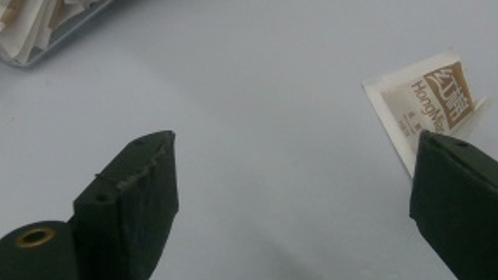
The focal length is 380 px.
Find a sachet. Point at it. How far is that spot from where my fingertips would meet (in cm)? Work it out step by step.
Where the fingertips would meet: pixel (289, 150), depth: about 11.2 cm
Sachet: pixel (431, 98), depth: about 18.4 cm
Ahead = object depth - fingertip depth = 18.4 - 11.2 = 7.2 cm
Right of the fingertips: about 7.5 cm
Down from the fingertips: about -2.1 cm
Distance = sqrt(ahead^2 + right^2 + down^2) = sqrt(7.2^2 + 7.5^2 + (-2.1)^2) = 10.6 cm
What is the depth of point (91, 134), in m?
0.180
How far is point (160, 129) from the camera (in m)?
0.184
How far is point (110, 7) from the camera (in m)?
0.237
